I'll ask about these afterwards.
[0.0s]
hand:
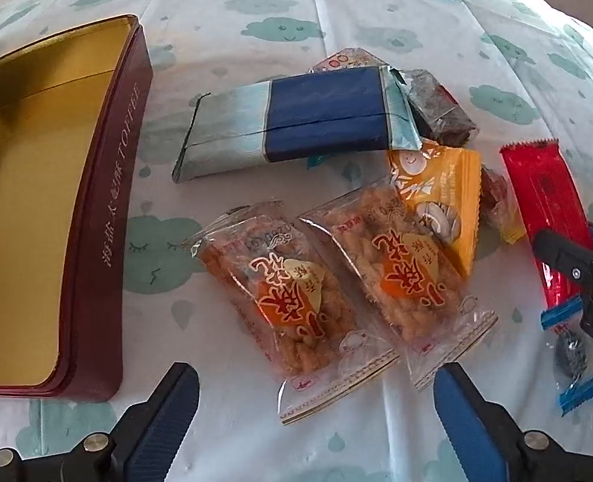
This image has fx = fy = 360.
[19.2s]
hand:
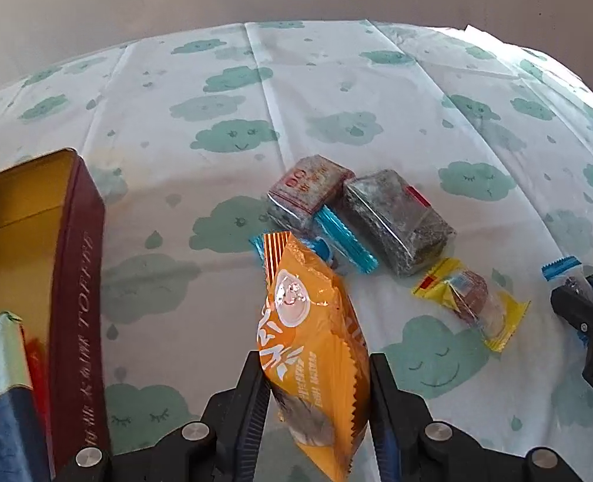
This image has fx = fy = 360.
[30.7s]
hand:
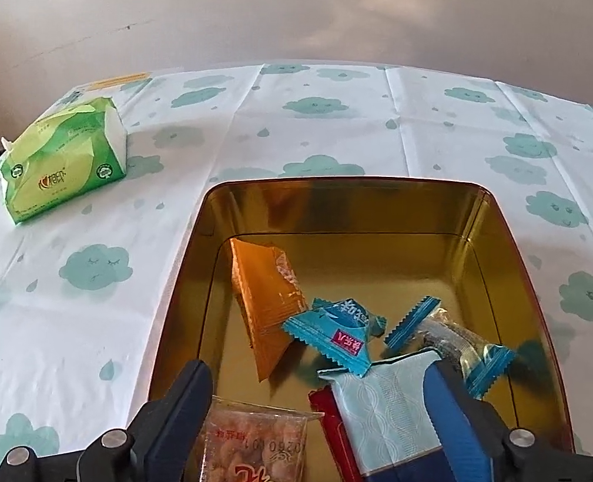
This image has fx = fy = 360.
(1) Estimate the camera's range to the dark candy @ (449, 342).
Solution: approximately 16.3 cm
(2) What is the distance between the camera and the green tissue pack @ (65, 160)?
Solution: approximately 27.7 cm
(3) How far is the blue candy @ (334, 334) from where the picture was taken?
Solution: approximately 16.3 cm
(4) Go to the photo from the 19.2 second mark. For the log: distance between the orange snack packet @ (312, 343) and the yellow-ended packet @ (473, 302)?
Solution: approximately 11.2 cm
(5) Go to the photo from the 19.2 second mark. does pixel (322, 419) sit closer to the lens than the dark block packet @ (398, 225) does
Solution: yes
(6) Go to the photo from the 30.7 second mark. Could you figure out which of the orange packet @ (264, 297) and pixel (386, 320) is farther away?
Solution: pixel (386, 320)
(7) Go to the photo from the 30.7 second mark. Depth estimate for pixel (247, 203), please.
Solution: approximately 22.3 cm
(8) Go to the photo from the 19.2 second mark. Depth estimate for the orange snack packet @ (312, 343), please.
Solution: approximately 9.3 cm
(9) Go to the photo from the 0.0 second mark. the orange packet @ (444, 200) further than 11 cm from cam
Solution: yes
